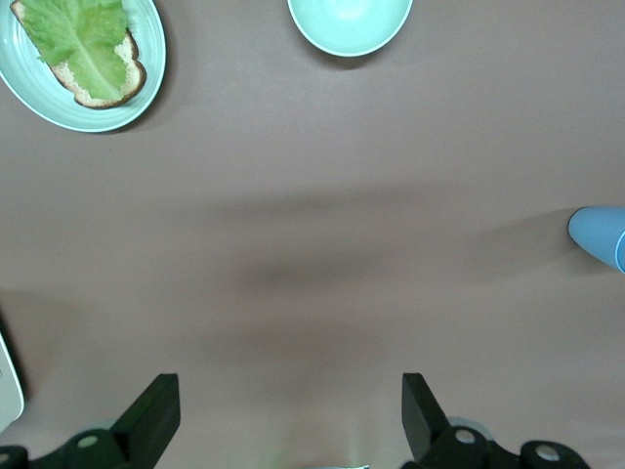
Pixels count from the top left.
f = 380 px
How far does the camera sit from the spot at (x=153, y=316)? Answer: Estimated at 55.9 centimeters.
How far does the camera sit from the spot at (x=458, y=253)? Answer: Estimated at 54.1 centimeters.
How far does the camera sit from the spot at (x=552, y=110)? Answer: Estimated at 48.6 centimeters.
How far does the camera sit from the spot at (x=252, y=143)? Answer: Estimated at 48.9 centimeters.
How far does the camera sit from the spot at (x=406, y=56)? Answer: Estimated at 46.3 centimeters.
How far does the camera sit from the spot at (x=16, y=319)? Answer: Estimated at 55.6 centimeters.
